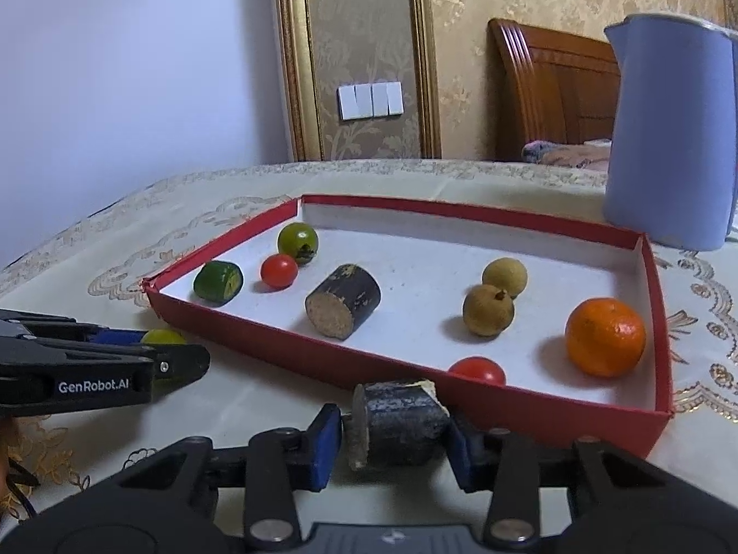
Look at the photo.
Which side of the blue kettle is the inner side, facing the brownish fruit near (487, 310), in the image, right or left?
Left.
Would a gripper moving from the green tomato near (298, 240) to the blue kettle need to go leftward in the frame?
No.
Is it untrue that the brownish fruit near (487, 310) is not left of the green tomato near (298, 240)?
No.
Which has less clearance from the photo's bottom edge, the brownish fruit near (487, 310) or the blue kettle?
The brownish fruit.
